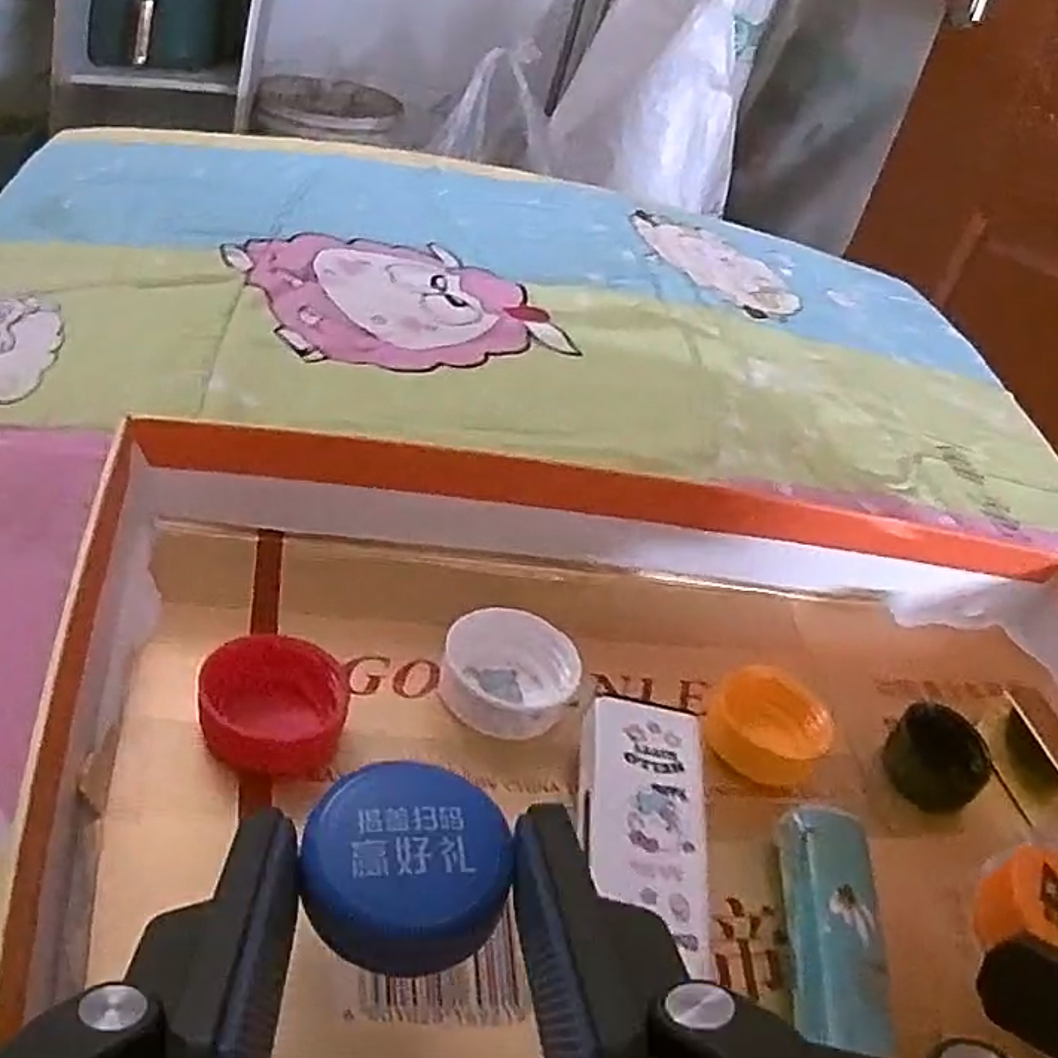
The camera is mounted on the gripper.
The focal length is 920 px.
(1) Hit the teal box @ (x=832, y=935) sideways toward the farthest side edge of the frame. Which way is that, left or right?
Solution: left
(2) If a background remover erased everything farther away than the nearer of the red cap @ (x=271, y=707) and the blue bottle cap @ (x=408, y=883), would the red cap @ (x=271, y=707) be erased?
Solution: yes
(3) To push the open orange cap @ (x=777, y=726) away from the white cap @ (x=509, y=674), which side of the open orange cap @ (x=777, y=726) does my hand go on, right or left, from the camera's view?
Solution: left
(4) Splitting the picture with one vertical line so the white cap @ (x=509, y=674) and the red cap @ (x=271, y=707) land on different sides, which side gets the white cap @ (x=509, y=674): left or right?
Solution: right
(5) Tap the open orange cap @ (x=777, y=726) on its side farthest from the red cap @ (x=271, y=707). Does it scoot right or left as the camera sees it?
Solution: left
